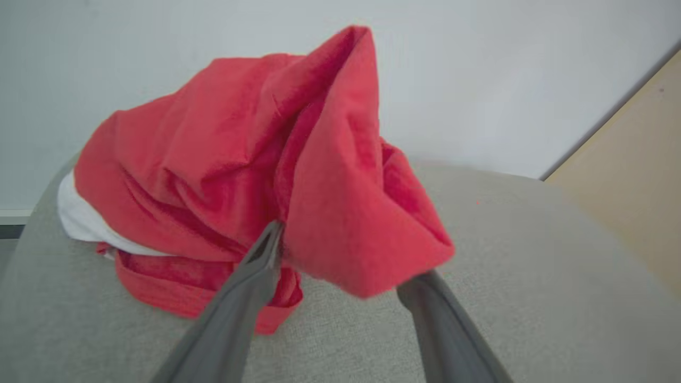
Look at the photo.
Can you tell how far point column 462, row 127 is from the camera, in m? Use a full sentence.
Seen from the camera, point column 462, row 127 lies at a depth of 0.594 meters.
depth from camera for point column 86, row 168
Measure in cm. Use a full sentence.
From the lens, point column 86, row 168 is about 13.4 centimeters away.
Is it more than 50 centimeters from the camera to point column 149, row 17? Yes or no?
No
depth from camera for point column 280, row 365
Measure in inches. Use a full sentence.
The range from the camera to point column 280, row 365 is 5.9 inches.
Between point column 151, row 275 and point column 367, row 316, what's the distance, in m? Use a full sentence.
The direct distance between point column 151, row 275 and point column 367, row 316 works out to 0.143 meters.
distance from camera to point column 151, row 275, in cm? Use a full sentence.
The distance from the camera to point column 151, row 275 is 15.5 centimeters.
